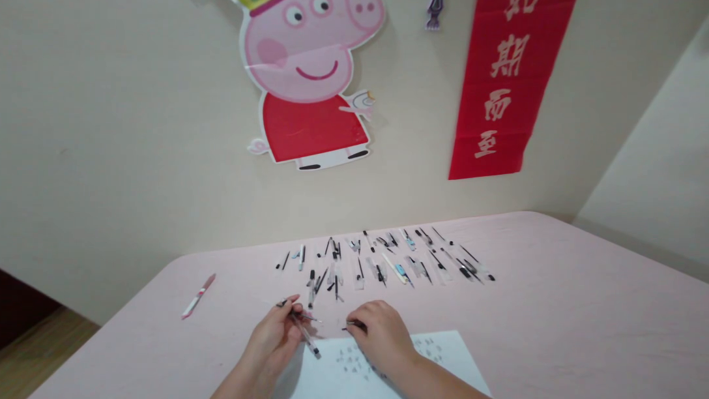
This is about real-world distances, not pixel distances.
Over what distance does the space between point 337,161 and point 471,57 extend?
40.4 cm

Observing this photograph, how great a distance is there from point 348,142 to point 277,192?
0.859 ft

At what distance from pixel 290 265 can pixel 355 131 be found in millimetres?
494

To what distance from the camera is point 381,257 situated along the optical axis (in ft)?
1.848

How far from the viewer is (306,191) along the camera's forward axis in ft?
1.865

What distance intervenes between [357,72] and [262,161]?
1.097 feet

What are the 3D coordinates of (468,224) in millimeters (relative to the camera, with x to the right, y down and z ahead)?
(364, 108, 684)

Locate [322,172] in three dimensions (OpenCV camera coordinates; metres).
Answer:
(-0.088, -0.096, 0.540)

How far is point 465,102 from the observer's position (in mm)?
484

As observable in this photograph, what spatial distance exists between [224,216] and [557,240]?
92.0cm

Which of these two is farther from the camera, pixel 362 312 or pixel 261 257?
pixel 261 257

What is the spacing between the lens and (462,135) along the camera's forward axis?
0.537 m

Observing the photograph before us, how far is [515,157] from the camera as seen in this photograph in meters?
0.601

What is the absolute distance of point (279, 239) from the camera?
660 millimetres

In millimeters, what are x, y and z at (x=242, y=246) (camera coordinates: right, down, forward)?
(-367, 203, 656)

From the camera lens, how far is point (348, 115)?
449mm

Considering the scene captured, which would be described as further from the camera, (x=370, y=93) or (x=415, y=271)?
(x=415, y=271)

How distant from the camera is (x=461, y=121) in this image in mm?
512

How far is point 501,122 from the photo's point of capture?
0.528 m

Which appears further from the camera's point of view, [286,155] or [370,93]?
[286,155]

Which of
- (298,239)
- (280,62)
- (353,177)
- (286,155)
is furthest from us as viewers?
(298,239)

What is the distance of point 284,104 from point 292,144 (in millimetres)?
111

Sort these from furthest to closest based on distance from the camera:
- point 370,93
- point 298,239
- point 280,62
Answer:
1. point 298,239
2. point 370,93
3. point 280,62
